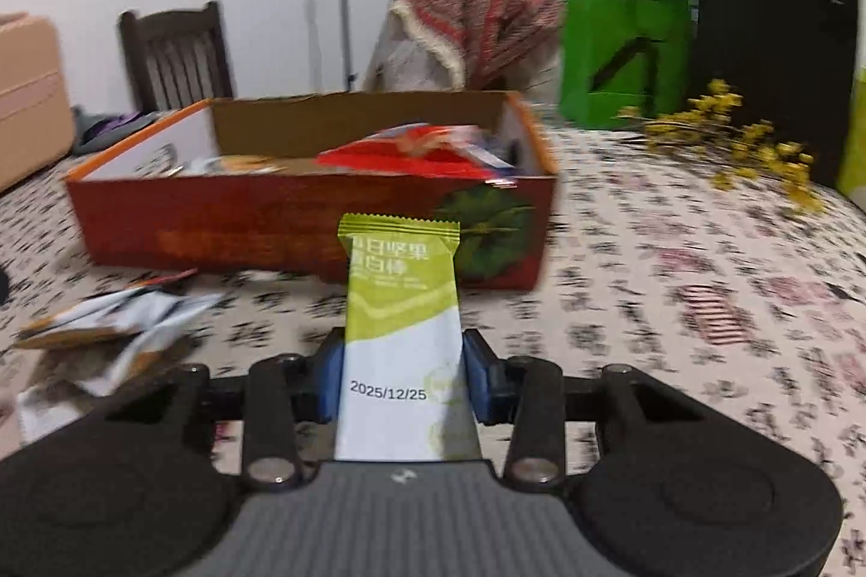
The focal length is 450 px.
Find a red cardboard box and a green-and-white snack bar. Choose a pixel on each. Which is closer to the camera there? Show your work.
Red cardboard box: pixel (308, 232), depth ≈ 24.5 cm
Green-and-white snack bar: pixel (402, 329), depth ≈ 13.8 cm
Depths: 13.8 < 24.5
Closer to the camera: green-and-white snack bar
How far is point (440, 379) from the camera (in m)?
0.12
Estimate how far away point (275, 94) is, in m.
1.66
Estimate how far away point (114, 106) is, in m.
0.82
